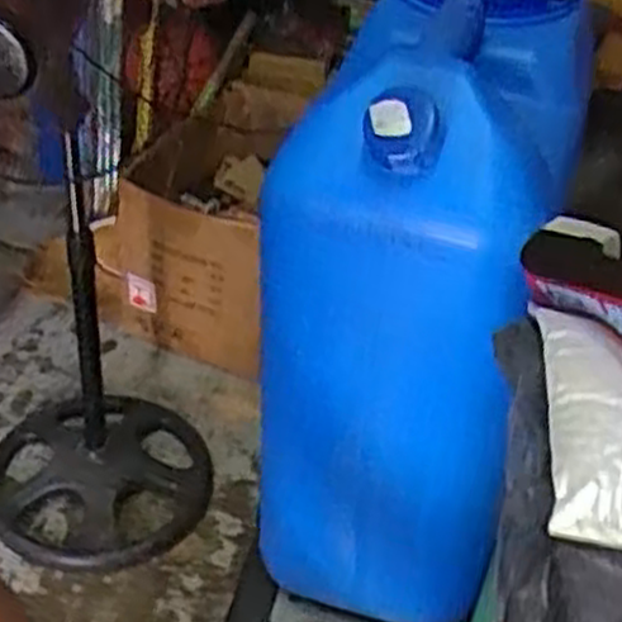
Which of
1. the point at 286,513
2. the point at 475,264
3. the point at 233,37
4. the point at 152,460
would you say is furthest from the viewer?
the point at 233,37

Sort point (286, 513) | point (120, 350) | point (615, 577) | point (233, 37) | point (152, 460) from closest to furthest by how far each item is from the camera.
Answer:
point (615, 577) < point (286, 513) < point (152, 460) < point (120, 350) < point (233, 37)

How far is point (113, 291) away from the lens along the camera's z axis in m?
2.330

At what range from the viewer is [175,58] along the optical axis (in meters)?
2.644

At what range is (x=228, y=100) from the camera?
94.05 inches

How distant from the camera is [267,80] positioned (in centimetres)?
236.2

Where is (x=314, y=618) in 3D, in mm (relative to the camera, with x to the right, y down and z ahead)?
(3, 229, 751)

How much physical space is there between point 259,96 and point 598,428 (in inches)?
81.22

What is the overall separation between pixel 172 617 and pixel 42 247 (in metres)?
1.219

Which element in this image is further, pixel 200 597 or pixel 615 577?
pixel 200 597

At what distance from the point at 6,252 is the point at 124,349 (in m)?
0.400

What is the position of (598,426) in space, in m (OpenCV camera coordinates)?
(0.103, 0.041, 0.362)

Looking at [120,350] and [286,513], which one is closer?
[286,513]

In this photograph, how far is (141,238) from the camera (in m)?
2.152

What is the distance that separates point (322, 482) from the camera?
725 millimetres

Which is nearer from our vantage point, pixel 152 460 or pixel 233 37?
pixel 152 460

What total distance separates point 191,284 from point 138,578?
0.624 meters

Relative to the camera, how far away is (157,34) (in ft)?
8.413

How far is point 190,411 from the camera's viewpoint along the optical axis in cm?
219.0

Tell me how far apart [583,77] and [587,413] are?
34.5 centimetres

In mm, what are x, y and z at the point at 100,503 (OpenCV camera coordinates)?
(-392, 359, 1872)

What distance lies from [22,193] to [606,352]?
2389 millimetres

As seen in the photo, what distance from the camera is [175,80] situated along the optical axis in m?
2.803
